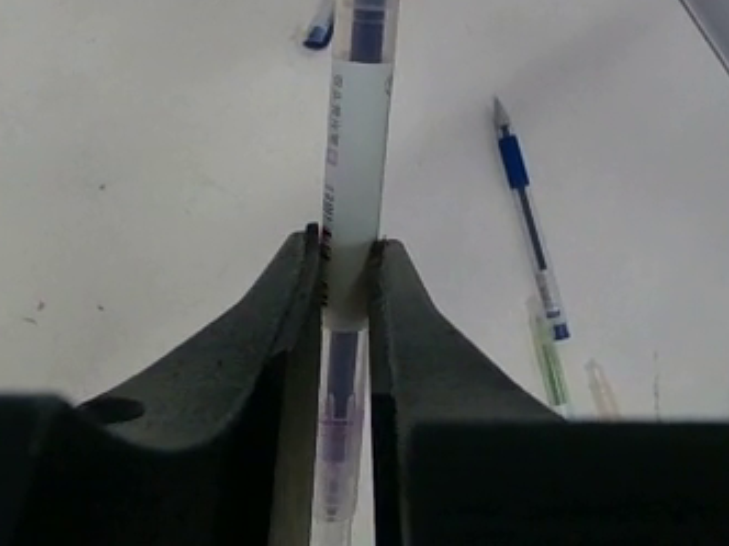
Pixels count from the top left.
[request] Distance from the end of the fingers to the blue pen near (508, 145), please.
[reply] 0.338m
